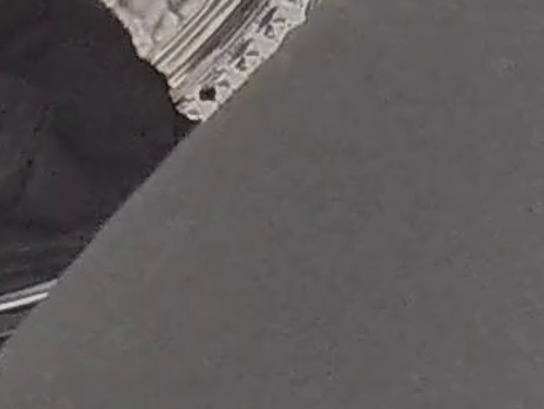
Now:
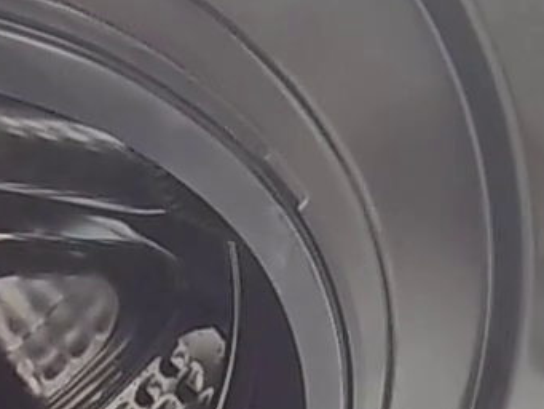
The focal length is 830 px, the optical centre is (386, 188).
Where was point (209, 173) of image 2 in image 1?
out of view
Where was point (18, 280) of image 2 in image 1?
out of view
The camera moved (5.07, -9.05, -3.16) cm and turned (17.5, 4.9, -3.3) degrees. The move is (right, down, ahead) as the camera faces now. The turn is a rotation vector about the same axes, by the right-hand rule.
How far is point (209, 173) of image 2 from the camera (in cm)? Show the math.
Match in image 1: out of view, so can't triangulate
Depth by eye ≈ 21.1 cm
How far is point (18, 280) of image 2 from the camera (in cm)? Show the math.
Match in image 1: out of view, so can't triangulate
Depth by eye ≈ 49.7 cm
